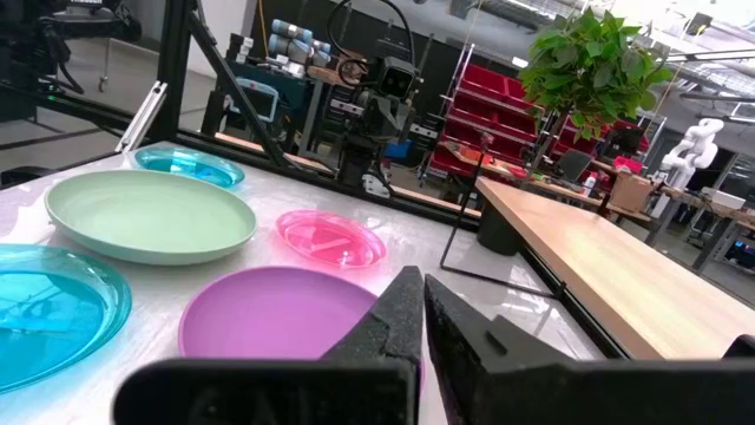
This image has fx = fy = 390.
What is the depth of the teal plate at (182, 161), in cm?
56.3
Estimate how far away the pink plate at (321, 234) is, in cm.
52.2
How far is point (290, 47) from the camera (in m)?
2.377
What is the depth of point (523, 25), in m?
3.559
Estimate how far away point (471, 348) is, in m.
0.063
